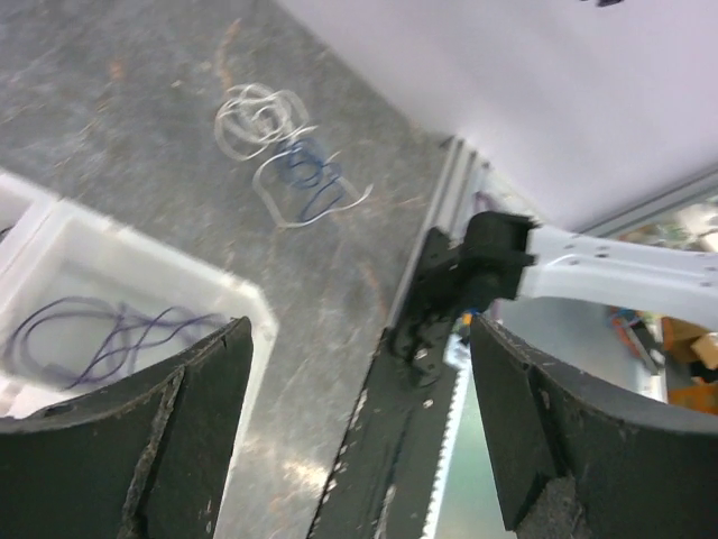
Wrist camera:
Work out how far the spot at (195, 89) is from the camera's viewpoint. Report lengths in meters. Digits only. 0.463
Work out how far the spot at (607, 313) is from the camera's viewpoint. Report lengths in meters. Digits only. 0.787
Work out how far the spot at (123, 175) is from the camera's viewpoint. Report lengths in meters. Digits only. 0.387
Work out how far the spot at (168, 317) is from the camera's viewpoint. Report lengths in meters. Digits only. 0.356
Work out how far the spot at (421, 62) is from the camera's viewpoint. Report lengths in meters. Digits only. 0.641
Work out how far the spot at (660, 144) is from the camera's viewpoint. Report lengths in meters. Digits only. 0.623
